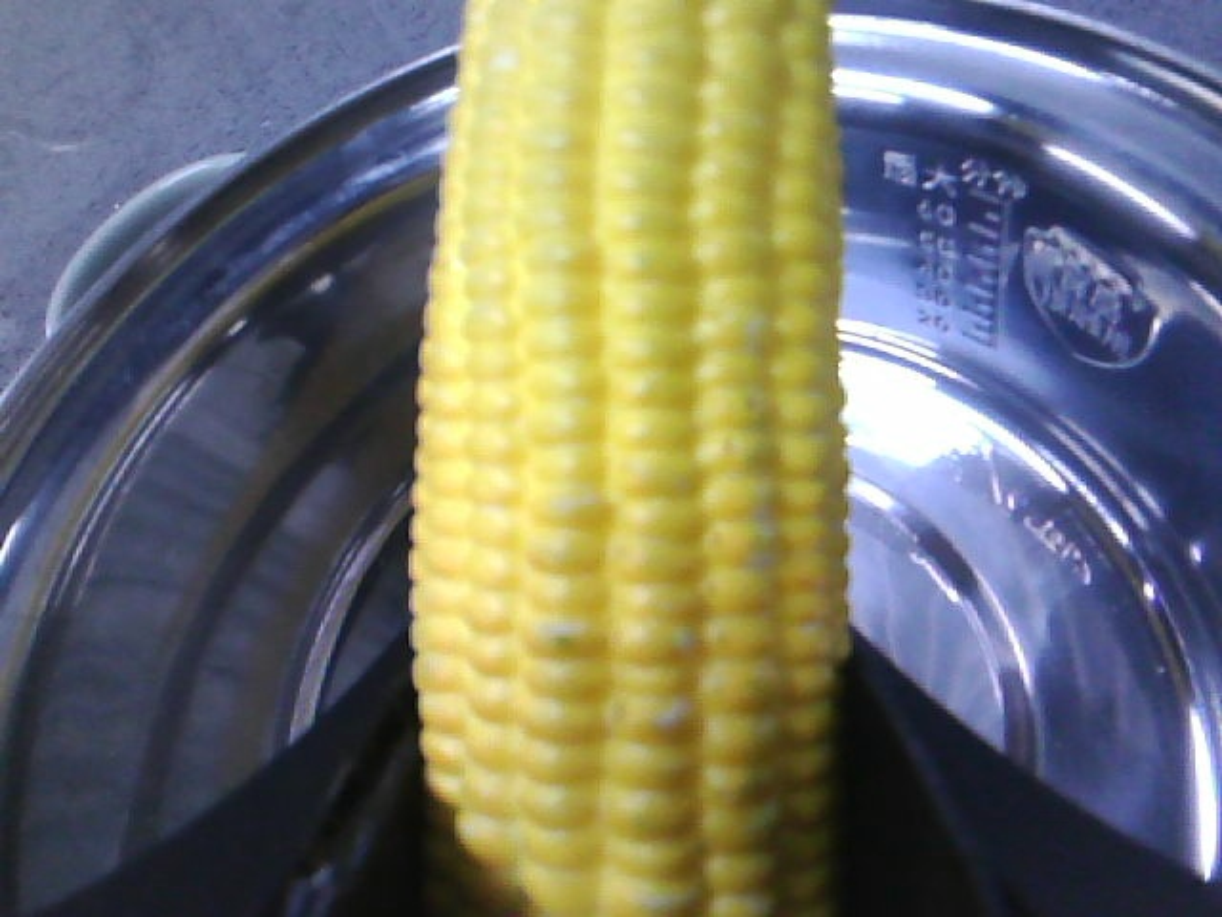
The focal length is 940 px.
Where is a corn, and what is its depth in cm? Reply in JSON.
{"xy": [631, 621], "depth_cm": 8.1}
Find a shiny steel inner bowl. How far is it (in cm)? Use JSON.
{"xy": [205, 440], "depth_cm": 19.5}
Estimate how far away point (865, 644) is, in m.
0.10
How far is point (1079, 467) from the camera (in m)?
0.19
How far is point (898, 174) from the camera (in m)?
0.18
